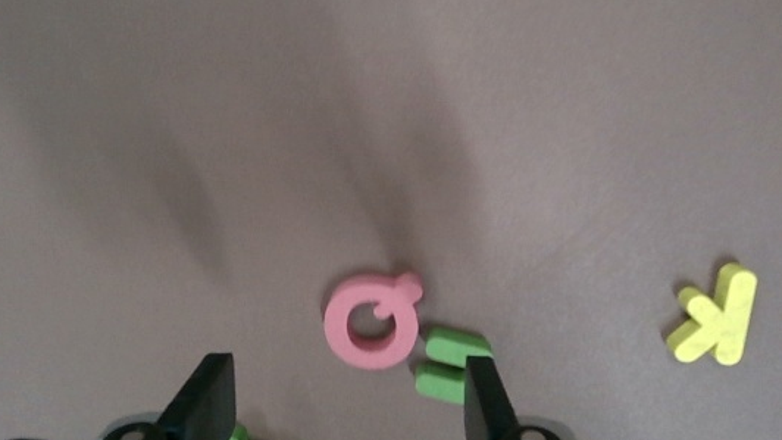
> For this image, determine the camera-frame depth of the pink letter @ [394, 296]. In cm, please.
about 19.3 cm
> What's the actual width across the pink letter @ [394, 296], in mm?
about 32 mm
